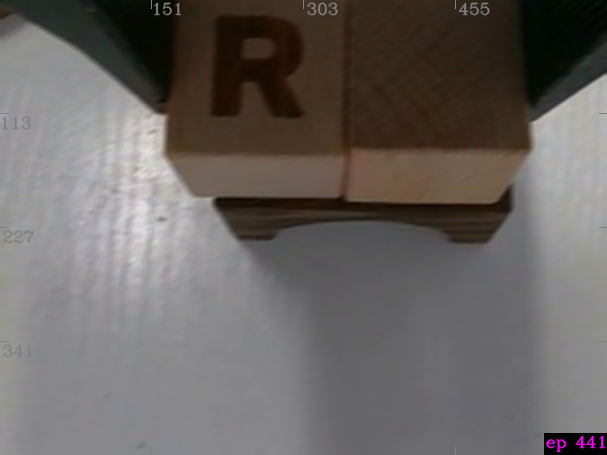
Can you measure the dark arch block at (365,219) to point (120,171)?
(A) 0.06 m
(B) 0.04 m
A
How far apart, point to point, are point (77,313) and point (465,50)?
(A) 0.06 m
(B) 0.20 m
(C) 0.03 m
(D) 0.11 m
D
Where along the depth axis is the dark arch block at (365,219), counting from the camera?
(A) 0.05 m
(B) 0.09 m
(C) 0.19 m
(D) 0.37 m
C
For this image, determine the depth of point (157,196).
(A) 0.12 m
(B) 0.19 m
B
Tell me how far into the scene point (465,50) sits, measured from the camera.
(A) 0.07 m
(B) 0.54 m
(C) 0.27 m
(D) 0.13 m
D
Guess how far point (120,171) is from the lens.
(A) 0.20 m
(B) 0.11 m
A
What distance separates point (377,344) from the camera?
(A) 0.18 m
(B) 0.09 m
A
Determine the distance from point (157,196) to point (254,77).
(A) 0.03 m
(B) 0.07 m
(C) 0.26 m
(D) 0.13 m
B
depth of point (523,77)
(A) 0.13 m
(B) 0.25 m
A
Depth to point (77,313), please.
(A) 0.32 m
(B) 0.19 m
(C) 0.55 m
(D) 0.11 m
B
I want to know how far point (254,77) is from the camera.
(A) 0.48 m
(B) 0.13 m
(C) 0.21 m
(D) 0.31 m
B
